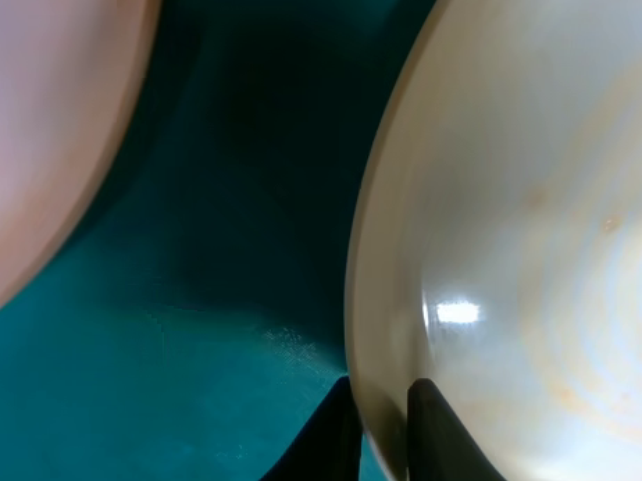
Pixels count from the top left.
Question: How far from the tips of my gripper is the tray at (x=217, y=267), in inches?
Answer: ~1.7 inches

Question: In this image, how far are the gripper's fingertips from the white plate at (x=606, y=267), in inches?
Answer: ~2.2 inches

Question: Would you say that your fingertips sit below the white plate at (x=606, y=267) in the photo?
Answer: yes

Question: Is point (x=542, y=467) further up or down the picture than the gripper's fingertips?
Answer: down

